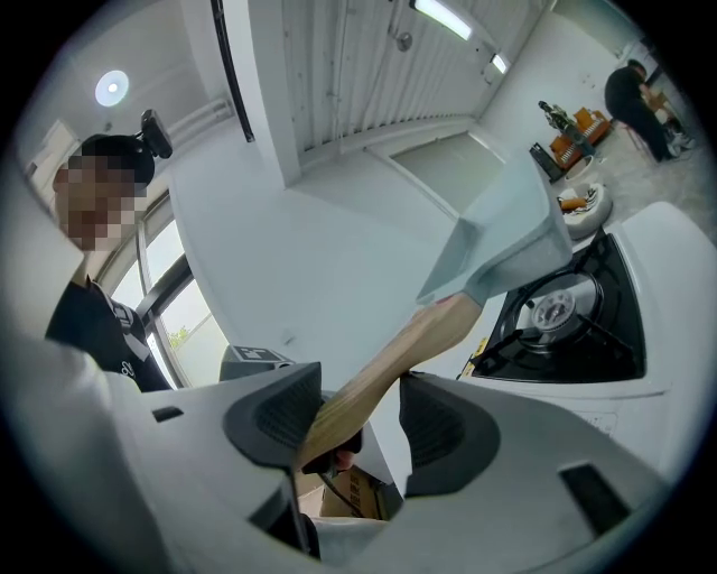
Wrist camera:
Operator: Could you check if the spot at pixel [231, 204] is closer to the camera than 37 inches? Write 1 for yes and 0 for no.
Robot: 0
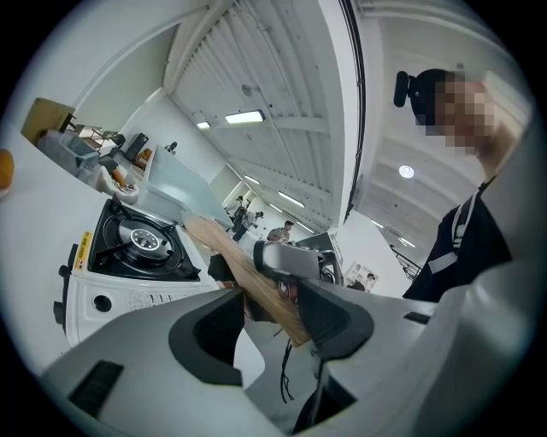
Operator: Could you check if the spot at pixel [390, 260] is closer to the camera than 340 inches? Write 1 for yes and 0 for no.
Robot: 1
